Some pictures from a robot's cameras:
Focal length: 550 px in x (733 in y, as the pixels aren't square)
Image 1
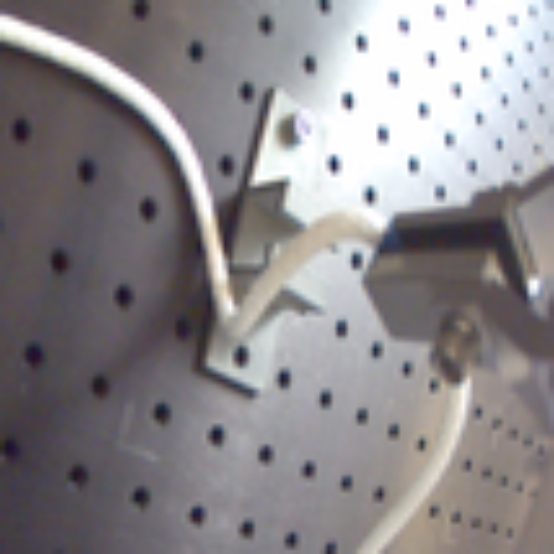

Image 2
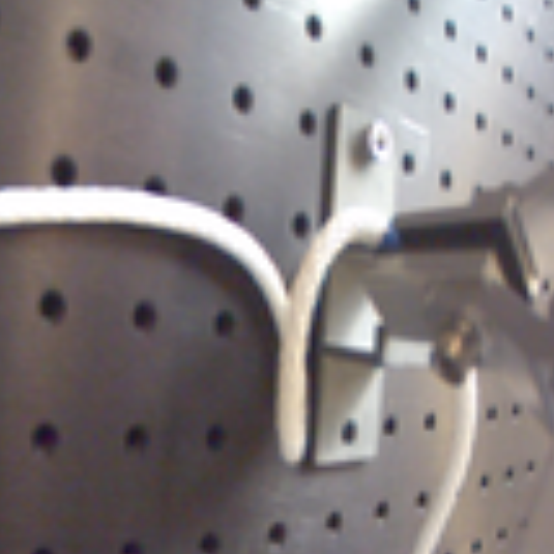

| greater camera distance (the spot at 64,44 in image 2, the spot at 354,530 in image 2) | The spot at 354,530 in image 2. |
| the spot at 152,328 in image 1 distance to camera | 7.4 in. |
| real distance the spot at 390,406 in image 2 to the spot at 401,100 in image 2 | 3.3 in. |
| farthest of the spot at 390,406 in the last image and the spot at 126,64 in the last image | The spot at 390,406 in the last image. |
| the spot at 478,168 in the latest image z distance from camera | 8.9 in. |
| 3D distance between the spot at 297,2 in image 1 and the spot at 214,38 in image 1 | 1.8 in. |
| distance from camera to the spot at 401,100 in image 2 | 7.7 in. |
